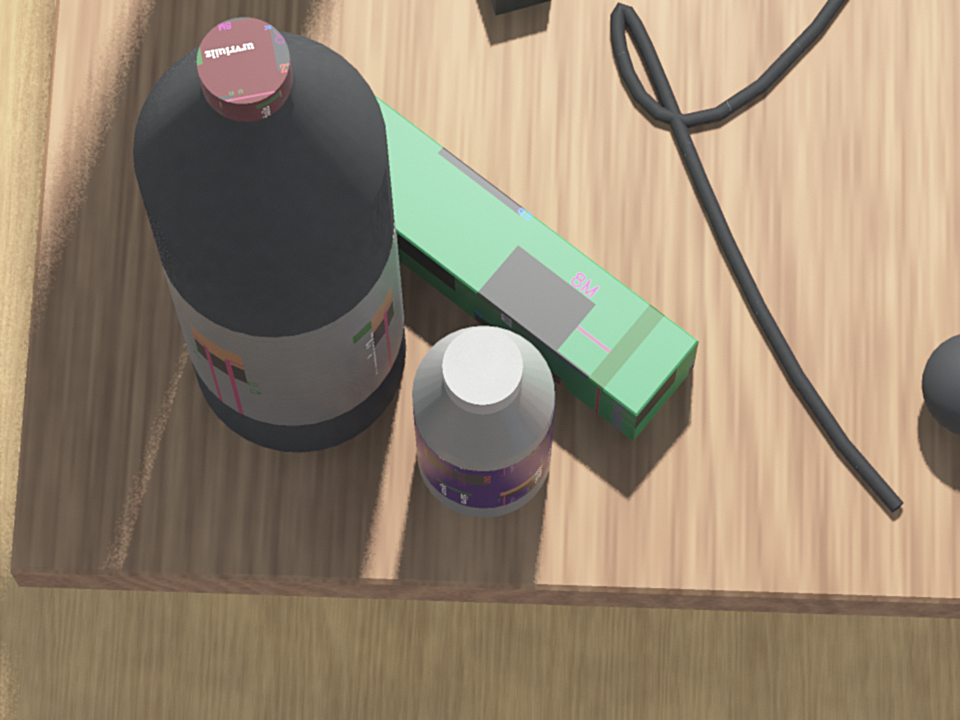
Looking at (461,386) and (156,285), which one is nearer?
(461,386)

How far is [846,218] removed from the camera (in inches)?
54.00

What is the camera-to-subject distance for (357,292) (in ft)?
3.894

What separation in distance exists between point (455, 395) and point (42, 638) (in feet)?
3.498

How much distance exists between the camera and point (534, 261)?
1327 millimetres

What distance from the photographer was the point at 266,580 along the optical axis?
4.360 ft

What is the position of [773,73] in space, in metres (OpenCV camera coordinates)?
(0.124, -0.121, 1.384)

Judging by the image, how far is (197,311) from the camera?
47.13 inches

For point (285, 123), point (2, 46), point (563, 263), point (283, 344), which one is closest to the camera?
point (285, 123)

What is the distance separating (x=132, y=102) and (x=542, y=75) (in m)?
0.174

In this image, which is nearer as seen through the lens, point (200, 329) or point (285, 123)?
point (285, 123)

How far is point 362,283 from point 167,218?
0.092 metres

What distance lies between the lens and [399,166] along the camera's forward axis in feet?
4.394

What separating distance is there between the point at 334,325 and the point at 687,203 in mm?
229

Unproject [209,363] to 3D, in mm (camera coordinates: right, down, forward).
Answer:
(-104, 1, 1262)

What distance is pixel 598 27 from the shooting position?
1.398m

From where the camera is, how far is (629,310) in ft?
4.332

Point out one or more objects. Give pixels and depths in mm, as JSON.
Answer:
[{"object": "box", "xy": [531, 283], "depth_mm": 1324}]
